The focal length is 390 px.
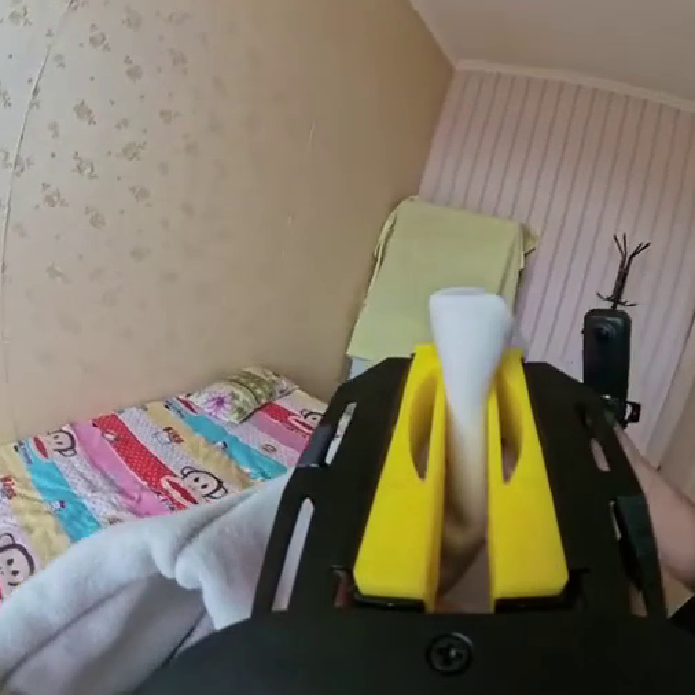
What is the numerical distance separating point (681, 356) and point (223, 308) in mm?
2996

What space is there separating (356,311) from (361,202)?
0.79 meters

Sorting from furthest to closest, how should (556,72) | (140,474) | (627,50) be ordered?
(556,72)
(627,50)
(140,474)

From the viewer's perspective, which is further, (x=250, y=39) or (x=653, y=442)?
(x=653, y=442)

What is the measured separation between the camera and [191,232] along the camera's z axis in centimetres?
175.7

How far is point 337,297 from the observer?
2.71 m

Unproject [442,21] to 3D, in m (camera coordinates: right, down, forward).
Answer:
(0.521, -2.504, 2.290)

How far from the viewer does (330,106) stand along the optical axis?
210.0 centimetres

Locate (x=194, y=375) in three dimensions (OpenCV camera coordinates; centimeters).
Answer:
(-79.9, 13.8, 197.8)

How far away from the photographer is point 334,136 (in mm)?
2222

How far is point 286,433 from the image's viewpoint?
1808mm

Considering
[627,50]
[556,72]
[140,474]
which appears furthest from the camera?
[556,72]

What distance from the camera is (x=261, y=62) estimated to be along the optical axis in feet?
5.46

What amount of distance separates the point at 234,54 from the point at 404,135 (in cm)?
155.6

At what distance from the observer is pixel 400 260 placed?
280.8 centimetres

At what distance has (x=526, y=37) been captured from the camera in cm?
211.7

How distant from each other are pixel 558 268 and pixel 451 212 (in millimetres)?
914

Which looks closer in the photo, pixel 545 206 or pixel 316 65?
pixel 316 65

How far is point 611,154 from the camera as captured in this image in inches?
87.50

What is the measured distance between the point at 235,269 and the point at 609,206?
2573 millimetres

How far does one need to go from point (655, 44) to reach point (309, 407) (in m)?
3.20

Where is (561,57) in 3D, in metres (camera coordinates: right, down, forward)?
(1.450, -2.298, 2.153)

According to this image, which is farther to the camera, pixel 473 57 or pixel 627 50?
pixel 473 57
